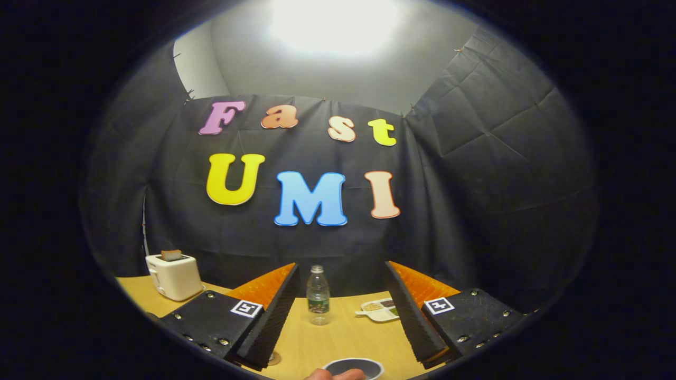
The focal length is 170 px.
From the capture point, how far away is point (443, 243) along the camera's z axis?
73.0 cm

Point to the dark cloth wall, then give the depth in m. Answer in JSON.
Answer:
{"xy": [475, 211], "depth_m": 0.616}

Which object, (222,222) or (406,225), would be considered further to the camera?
(406,225)

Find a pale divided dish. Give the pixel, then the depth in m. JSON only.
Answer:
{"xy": [379, 311], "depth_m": 0.400}

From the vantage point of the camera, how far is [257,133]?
823mm

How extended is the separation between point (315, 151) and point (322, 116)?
32.8 centimetres

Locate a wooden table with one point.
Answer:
(338, 343)

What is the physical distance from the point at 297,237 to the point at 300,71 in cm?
149.2

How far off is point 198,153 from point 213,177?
222mm

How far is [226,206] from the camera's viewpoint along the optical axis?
66.6cm

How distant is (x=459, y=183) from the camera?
710mm

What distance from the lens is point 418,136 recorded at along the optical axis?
101.1 cm

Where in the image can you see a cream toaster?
[174,275]

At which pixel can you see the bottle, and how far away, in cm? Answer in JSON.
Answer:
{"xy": [318, 294], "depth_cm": 37.4}

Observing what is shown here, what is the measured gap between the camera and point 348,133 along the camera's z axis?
3.272 feet

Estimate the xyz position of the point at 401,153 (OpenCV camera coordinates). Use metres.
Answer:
(0.367, -0.308, 1.012)

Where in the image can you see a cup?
(351, 363)

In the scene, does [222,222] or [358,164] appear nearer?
[222,222]

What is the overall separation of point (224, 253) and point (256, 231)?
20.1 centimetres

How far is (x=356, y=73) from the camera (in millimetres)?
1118

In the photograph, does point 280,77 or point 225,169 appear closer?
point 225,169

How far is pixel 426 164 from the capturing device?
0.910 meters

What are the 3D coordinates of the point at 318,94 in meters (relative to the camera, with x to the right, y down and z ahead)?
(-0.214, -1.031, 1.266)
